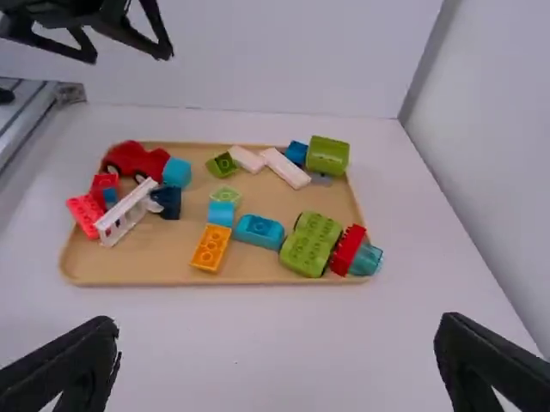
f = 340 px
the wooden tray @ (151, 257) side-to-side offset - Left: 6.0in
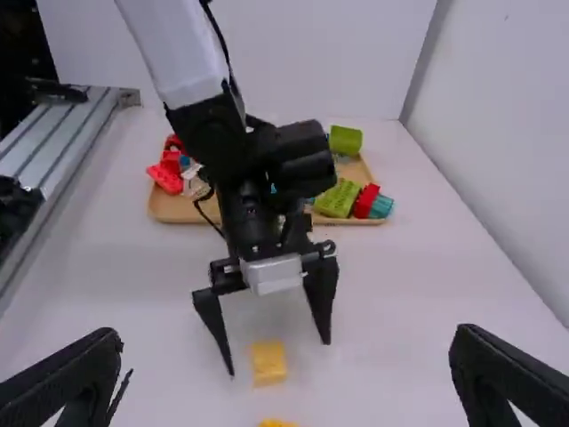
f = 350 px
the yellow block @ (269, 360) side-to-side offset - Left: 0.7in
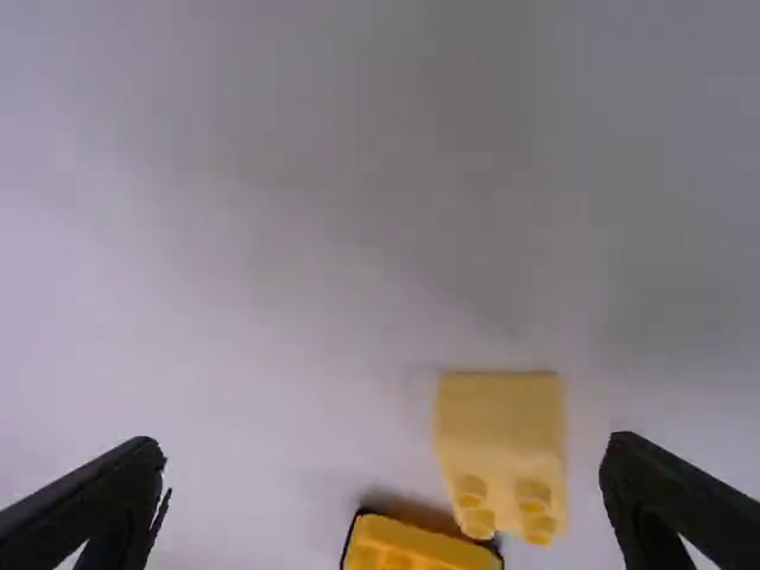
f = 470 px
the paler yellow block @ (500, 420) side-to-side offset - Right: 1.2in
